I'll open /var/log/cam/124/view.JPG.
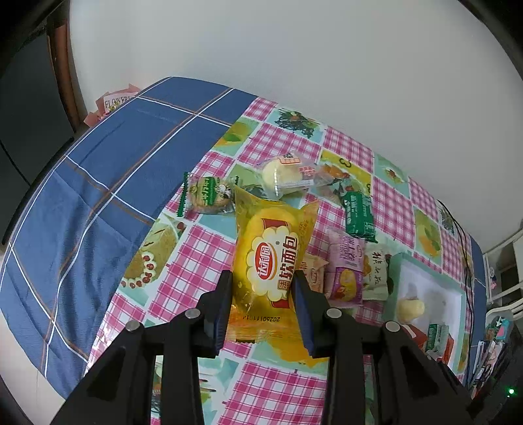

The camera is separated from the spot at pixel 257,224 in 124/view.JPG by 11.3 centimeters.
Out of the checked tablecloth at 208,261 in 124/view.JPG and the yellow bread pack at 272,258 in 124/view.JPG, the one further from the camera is the checked tablecloth.
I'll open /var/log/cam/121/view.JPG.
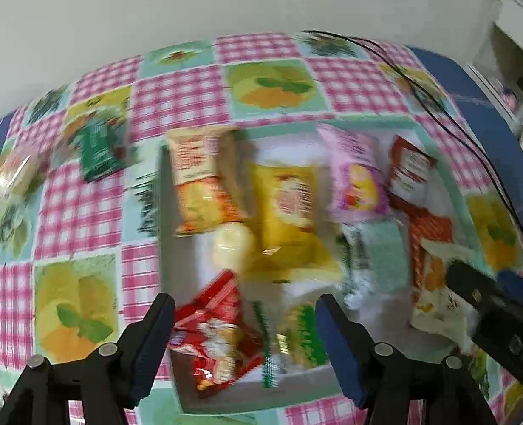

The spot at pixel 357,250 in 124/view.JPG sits 23.7 centimeters from the camera.
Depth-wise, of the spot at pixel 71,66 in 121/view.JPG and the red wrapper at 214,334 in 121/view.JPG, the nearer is the red wrapper at 214,334 in 121/view.JPG.
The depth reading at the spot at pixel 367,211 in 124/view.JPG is 28.1 centimeters.
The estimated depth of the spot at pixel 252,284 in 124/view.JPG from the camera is 10.2 centimeters.
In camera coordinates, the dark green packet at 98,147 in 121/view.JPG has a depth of 23.6 centimeters.
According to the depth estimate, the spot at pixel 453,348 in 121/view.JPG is 17.4 centimeters from the camera.
